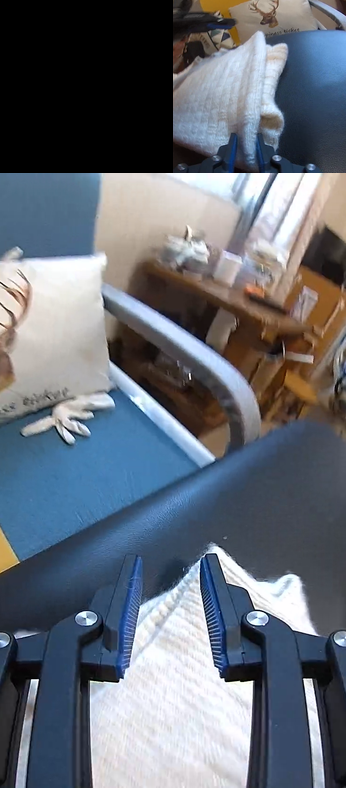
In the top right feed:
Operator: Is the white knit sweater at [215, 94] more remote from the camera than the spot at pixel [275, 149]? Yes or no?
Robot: Yes
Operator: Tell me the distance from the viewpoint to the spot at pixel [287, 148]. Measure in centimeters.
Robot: 11.6 cm
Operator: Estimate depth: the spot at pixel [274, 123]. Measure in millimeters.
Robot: 125 mm
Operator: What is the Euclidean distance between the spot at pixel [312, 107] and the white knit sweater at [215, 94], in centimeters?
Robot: 14.4 cm
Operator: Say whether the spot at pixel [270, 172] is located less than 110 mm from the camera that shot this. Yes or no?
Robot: Yes
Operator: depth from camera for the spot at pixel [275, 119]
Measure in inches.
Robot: 4.9 in
